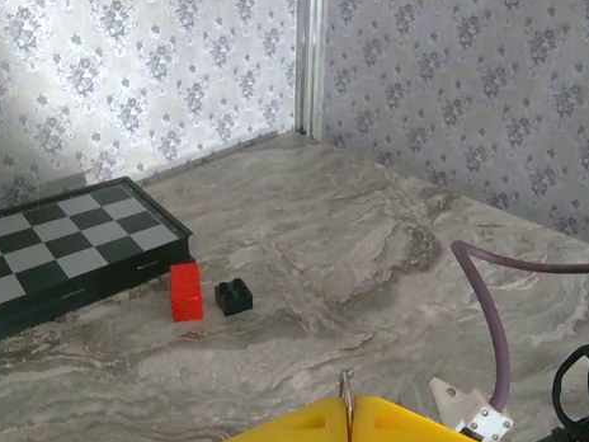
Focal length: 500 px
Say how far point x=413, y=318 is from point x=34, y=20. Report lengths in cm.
55.9

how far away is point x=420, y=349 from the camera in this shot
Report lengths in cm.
48.8

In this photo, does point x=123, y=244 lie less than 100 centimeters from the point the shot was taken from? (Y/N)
Y

